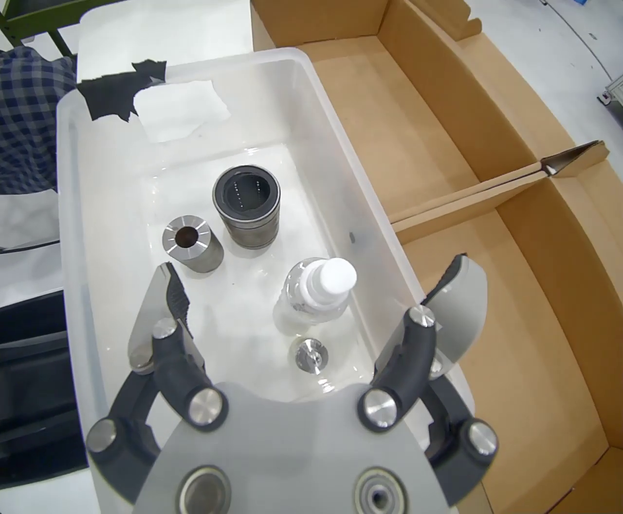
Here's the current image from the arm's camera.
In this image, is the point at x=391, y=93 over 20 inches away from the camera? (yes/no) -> No
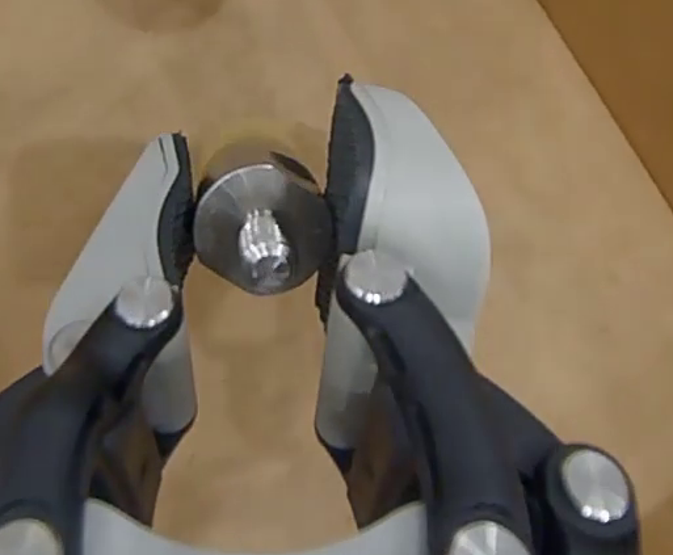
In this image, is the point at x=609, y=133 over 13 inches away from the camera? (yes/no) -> No
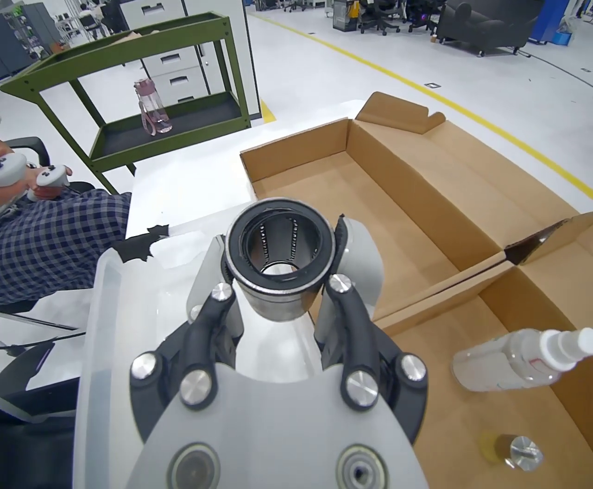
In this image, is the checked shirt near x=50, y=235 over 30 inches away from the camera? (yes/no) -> No
